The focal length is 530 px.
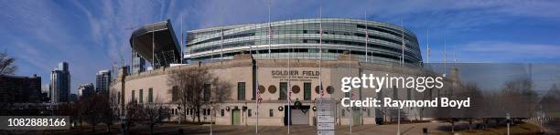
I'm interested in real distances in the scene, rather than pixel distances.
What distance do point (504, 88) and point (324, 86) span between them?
5467 centimetres

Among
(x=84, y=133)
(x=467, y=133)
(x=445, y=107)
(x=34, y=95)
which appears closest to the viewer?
(x=445, y=107)

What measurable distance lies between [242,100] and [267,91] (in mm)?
3886

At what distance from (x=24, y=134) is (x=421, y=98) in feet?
95.2

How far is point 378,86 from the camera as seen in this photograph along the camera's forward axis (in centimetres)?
2144

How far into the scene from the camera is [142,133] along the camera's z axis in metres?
58.2

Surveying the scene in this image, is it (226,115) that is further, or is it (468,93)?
(226,115)

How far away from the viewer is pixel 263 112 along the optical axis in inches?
3007

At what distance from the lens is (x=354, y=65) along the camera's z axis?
64.1 metres

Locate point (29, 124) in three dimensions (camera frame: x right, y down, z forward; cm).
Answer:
(-1675, 383, 3531)

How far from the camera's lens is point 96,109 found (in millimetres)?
63781

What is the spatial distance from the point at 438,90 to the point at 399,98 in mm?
1700

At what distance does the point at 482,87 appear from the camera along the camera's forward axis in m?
22.4

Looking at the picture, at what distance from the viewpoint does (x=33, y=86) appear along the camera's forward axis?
78250 mm

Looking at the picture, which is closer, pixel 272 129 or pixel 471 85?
pixel 471 85

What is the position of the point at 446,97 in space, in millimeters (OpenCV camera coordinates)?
(6939, 1243, 22047)

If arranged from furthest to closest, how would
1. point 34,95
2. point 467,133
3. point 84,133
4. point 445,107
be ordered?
point 34,95, point 84,133, point 467,133, point 445,107

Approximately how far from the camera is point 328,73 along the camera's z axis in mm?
77625

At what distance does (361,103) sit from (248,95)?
57148mm

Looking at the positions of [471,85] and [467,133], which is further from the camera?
[467,133]

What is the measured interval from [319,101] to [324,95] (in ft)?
184

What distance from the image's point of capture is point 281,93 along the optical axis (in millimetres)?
78125

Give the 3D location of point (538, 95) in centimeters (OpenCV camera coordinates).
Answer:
(1093, 118, 2231)
